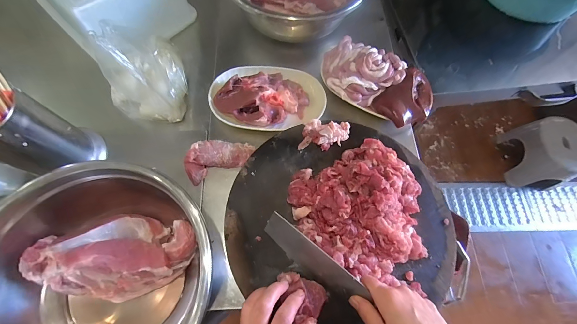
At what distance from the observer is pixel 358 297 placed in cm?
32.4

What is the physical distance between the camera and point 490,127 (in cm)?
140.1

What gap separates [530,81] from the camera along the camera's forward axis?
0.64 meters

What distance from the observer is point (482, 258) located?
1.16 metres

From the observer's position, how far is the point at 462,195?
1.26 m

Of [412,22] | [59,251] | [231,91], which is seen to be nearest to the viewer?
[59,251]

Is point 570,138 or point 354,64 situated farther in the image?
point 570,138

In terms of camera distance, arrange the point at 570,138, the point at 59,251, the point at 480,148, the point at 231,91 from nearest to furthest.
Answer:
the point at 59,251, the point at 231,91, the point at 570,138, the point at 480,148

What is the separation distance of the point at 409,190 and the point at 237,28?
20.28 inches

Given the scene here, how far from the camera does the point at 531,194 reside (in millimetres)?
1280

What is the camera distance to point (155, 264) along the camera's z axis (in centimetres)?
32.5

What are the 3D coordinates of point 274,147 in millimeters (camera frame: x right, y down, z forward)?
(-23, -24, 438)

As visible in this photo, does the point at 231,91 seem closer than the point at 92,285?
No

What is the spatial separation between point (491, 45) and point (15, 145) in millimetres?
1008

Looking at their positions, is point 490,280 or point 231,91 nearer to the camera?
point 231,91

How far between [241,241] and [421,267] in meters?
0.27

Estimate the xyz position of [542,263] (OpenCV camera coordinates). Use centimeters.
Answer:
(115.9, 46.5, 117.4)

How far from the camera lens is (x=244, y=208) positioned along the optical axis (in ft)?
1.30

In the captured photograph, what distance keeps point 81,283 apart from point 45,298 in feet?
0.26

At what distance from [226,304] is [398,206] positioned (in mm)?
292

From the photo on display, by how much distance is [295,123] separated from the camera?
494 mm

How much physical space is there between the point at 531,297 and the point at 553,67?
102.2cm

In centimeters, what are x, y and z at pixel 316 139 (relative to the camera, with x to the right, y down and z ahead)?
(4.7, -3.8, 43.7)
